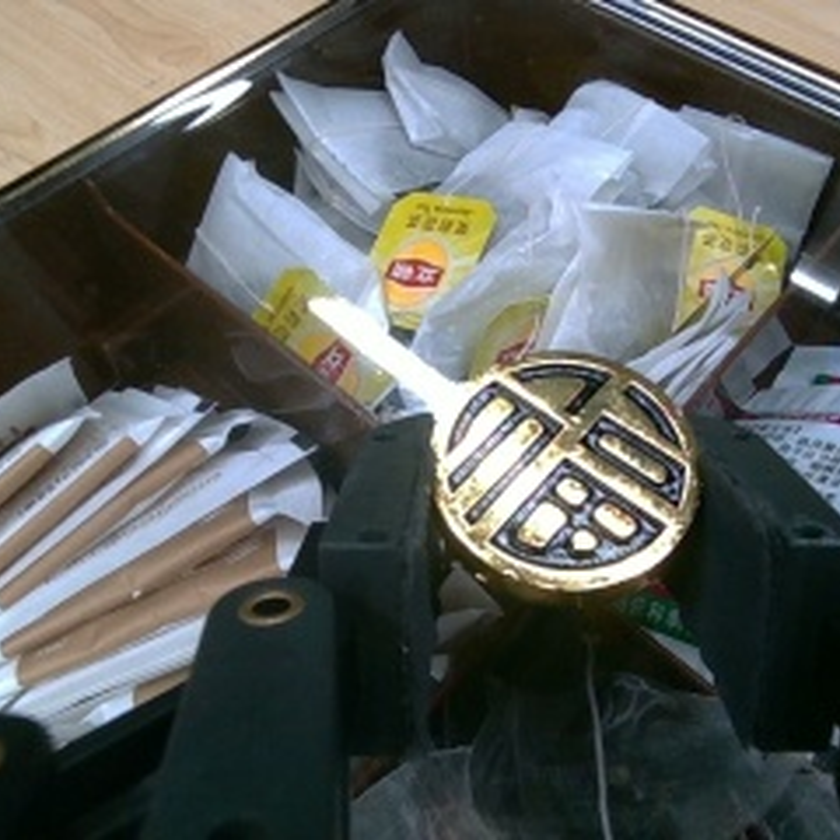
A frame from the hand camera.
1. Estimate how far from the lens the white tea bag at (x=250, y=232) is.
Close to 6.4 in.
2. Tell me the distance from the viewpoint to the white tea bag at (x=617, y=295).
Maybe 6.0 in.
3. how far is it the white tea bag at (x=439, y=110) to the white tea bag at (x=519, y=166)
About 1.4 in, straight-line.
